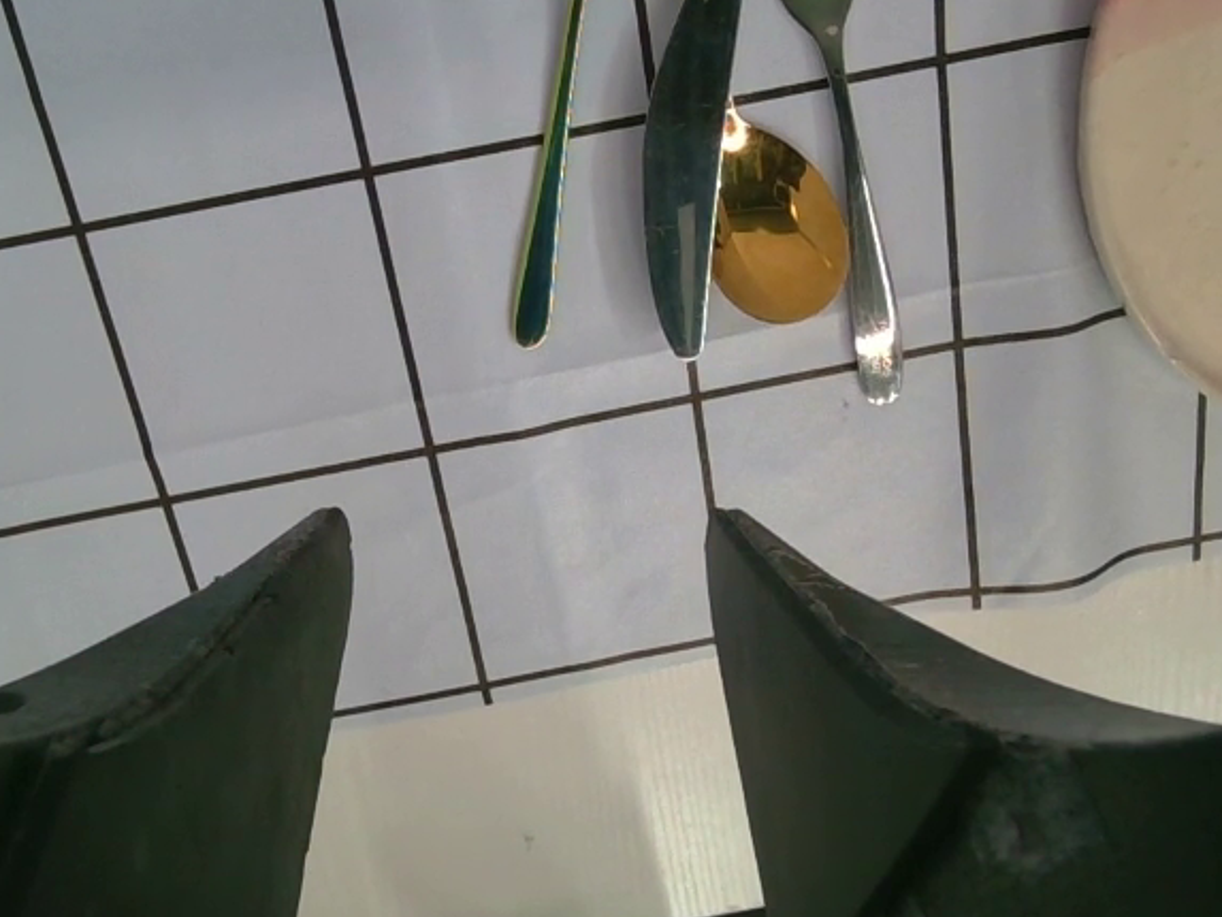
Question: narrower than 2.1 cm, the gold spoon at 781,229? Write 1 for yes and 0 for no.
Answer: 0

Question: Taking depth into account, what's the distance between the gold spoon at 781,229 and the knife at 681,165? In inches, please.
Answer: It's about 1.3 in.

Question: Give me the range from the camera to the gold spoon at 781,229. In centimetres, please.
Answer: That's 24.9 cm.

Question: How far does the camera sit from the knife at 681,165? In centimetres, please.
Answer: 24.8 cm.

